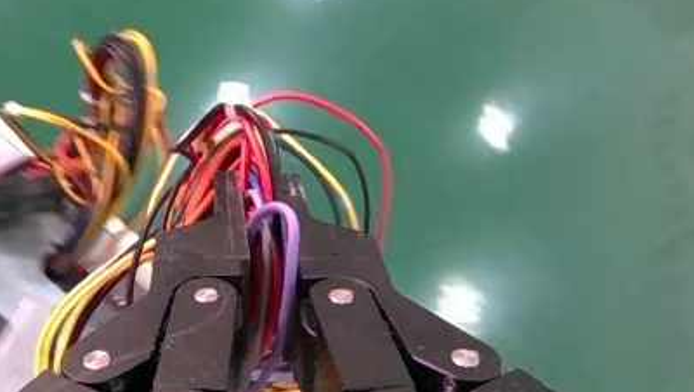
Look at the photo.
(1) Judging by depth only, is the spot at pixel (181, 307) nearer to the viewer than the spot at pixel (6, 134)?
Solution: yes
(2) Where along the depth axis is the spot at pixel (361, 314), counting from the camera in mm? Number only.
Solution: 113
(3) Tell me how far into the scene the spot at pixel (195, 384) sits, measured from the camera. [mm] Number only.
Solution: 93
(4) Estimate the camera's range to the spot at pixel (432, 333). [mm] Number only.
Solution: 112
